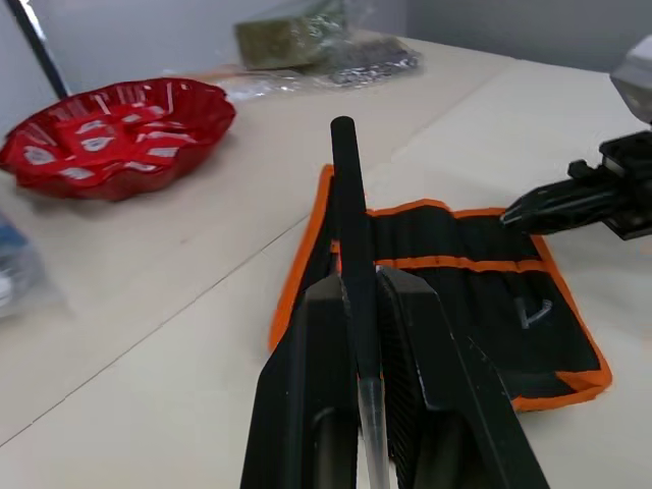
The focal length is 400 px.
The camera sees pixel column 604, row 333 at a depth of 0.255 metres.
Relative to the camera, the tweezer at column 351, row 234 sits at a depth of 0.103 metres.
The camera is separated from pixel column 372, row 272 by 0.097 metres.
